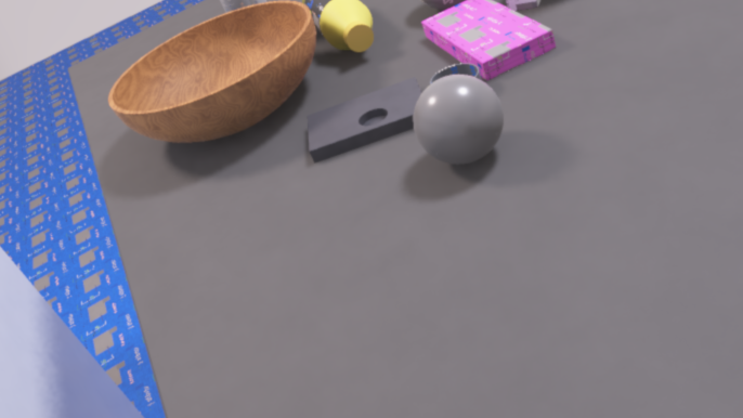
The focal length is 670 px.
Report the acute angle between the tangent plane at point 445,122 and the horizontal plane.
61°.

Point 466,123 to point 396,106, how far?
133 mm.

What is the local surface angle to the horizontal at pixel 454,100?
35°.

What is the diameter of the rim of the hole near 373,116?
28 mm.

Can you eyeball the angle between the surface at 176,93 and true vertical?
49°.

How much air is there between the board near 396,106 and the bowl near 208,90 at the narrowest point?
35 mm.

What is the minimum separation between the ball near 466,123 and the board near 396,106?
39 mm.

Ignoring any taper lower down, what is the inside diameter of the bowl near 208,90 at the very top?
219 mm.

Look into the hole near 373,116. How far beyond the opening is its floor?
8 mm.

